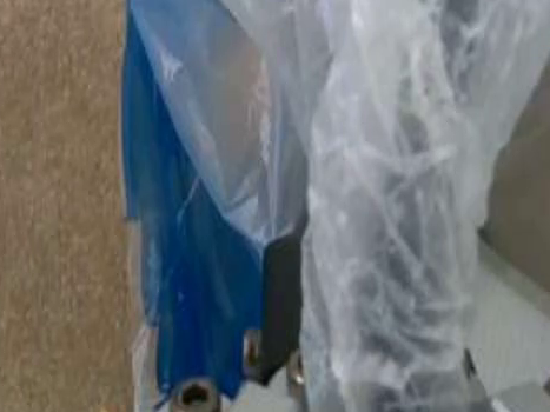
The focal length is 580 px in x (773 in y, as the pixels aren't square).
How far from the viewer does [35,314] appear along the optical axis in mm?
365

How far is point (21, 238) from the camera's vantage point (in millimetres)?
373

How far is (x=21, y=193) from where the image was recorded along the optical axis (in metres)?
0.38

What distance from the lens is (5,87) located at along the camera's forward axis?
1.291 feet

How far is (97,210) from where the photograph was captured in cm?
39.0

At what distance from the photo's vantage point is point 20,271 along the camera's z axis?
0.37 m

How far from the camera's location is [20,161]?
385 mm

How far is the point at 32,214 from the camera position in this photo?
37.9cm

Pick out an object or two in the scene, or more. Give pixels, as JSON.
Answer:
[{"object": "crinkled translucent bag liner", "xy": [392, 157]}, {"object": "bin", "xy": [186, 250]}]
